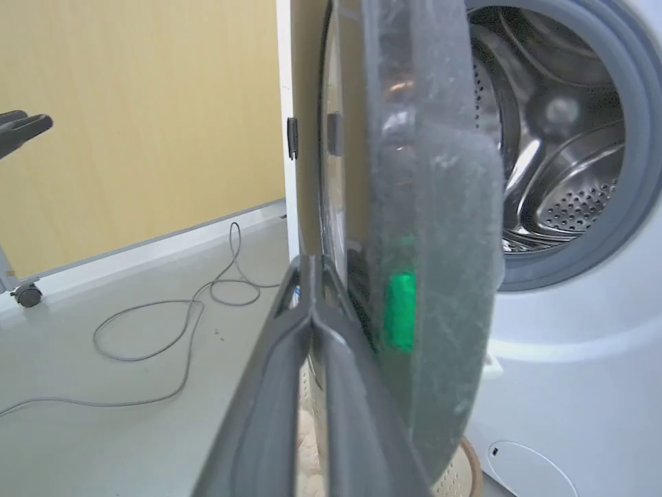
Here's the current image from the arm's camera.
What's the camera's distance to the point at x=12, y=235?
Seen from the camera, the point at x=12, y=235 lies at a depth of 76.9 centimeters.

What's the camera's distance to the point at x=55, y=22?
Seen from the camera, the point at x=55, y=22 lies at a depth of 66.1 centimeters.

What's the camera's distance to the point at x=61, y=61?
Seen from the camera, the point at x=61, y=61 lies at a depth of 69.6 centimeters.

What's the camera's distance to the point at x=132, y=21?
Seen from the camera, the point at x=132, y=21 lies at a depth of 75.1 centimeters.

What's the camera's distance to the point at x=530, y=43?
Seen from the camera, the point at x=530, y=43 lies at a depth of 57.6 centimeters.

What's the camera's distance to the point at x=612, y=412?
Seen from the camera, the point at x=612, y=412 lies at a depth of 34.6 centimeters.

